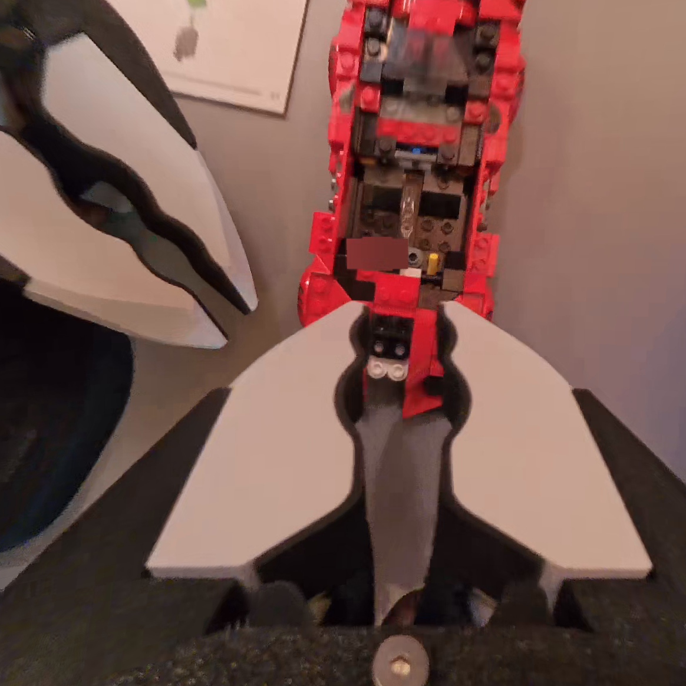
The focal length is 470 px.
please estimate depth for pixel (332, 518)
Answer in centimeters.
7.1 cm
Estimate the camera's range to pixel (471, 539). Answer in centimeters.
6.8 cm
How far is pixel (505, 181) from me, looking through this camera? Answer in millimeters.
191 mm
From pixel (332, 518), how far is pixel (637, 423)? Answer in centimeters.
17.0 cm
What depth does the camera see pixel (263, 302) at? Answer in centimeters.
20.8 cm
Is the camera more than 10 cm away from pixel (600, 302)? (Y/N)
Y
